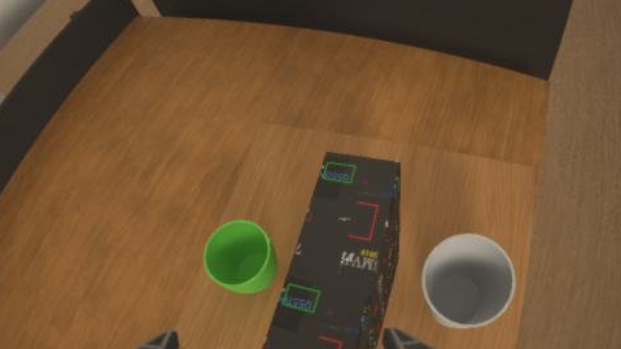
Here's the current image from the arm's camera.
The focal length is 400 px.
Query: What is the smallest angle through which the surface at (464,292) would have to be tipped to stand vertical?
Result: 90 deg
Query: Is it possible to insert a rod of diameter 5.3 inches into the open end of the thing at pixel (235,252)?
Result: no
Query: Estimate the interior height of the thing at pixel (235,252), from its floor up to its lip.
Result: 2.7 inches
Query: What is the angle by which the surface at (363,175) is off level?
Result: 0 deg
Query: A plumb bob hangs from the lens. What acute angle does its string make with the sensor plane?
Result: 57 deg
